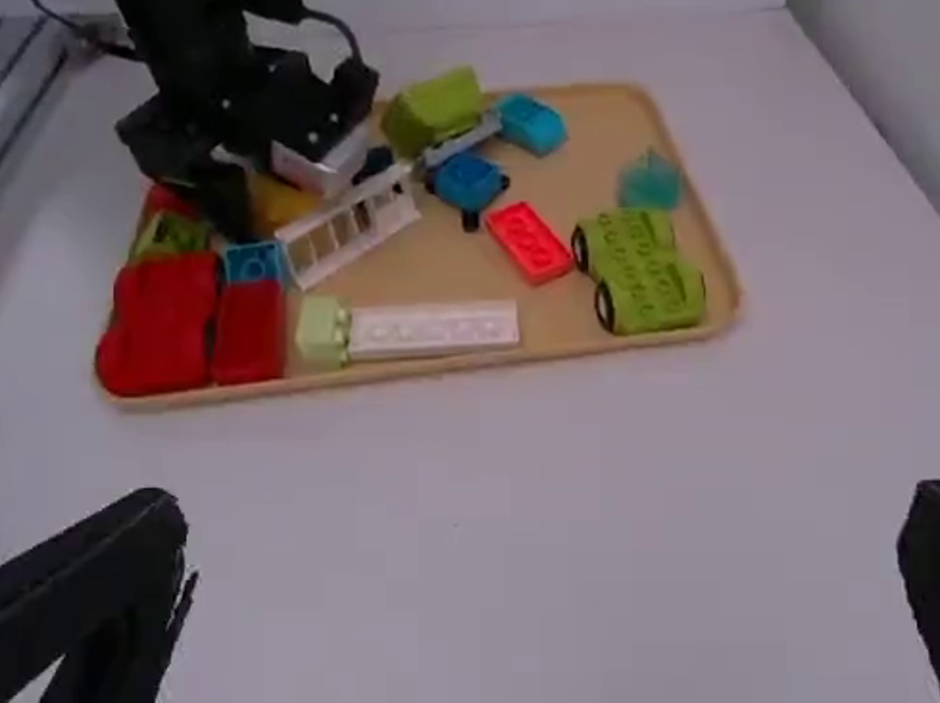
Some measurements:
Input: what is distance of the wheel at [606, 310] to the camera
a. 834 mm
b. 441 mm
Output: b
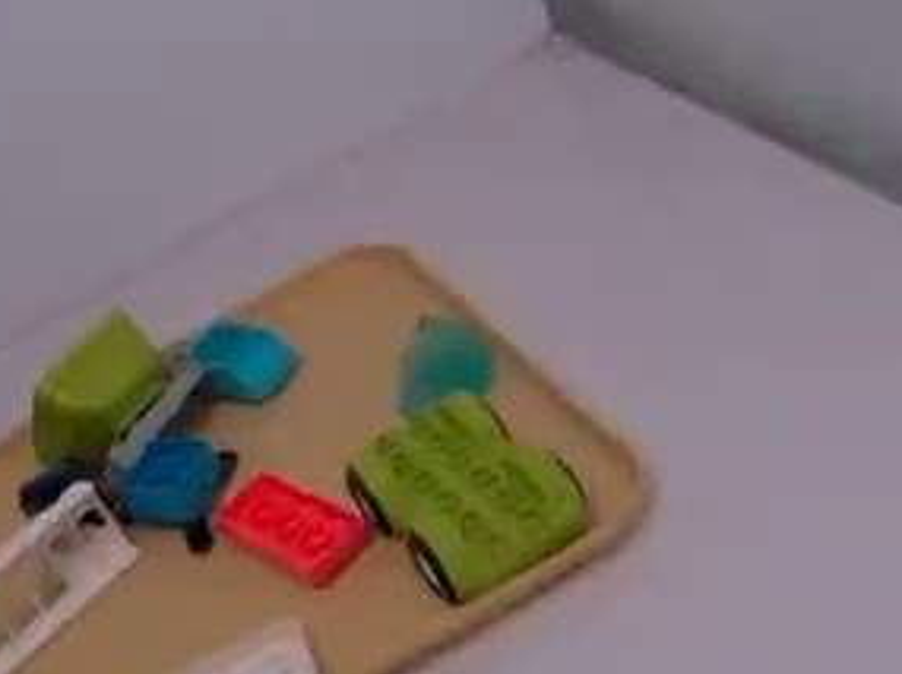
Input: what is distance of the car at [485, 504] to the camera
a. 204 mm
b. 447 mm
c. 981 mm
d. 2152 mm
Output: b
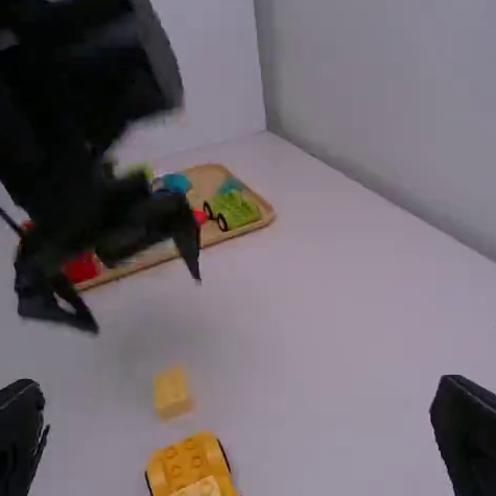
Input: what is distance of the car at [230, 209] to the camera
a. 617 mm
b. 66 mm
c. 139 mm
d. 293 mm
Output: a
